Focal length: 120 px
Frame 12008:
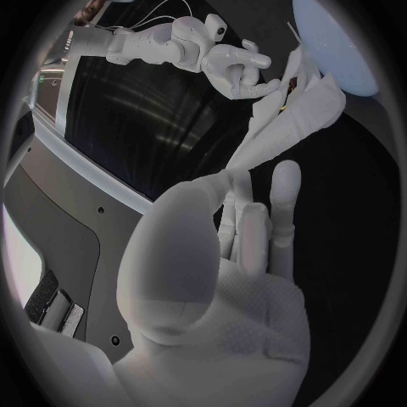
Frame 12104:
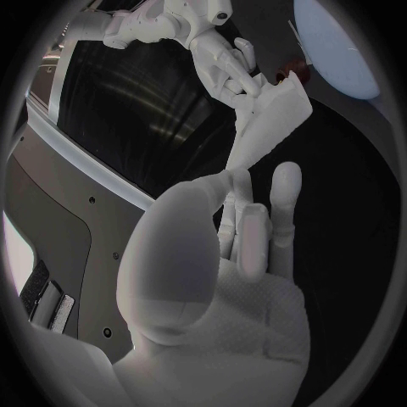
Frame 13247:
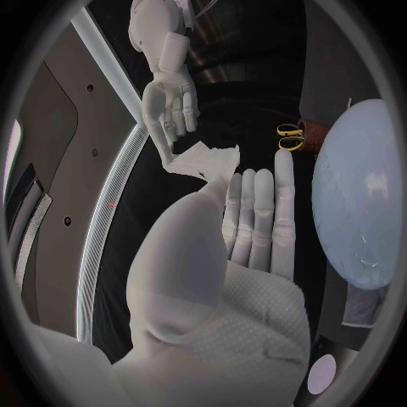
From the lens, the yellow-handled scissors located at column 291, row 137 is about 11 in away.
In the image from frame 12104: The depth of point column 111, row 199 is 41 in.
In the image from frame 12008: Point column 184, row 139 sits 43 in from the camera.
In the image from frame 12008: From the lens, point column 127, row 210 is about 46 in away.
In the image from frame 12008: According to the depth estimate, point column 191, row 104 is 35 in from the camera.
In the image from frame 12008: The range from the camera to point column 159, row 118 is 36 in.
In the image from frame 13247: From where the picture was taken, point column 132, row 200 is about 39 in away.
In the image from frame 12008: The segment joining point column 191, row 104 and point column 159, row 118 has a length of 12 in.
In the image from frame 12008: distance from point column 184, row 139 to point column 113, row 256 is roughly 46 in
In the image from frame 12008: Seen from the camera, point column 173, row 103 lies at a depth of 34 in.
